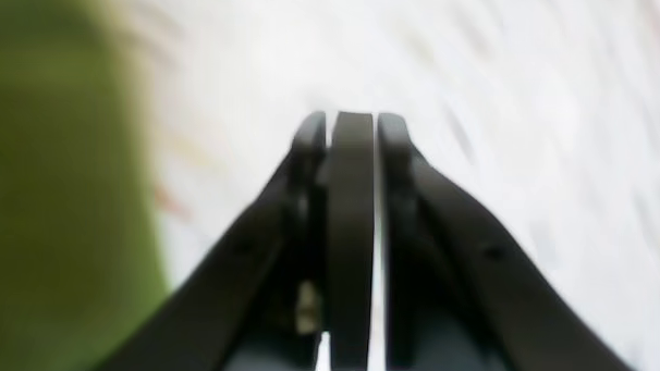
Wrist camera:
The segment joining the surface at (83, 36) and the surface at (427, 69) has a length of 124 millimetres.
The camera is separated from the surface at (169, 100) by 214 millimetres.
As the crow flies, the surface at (346, 333) to the surface at (546, 1) is 201 millimetres.
Behind the surface at (346, 333), at a greater camera distance, sits the surface at (546, 1), by 152 millimetres.
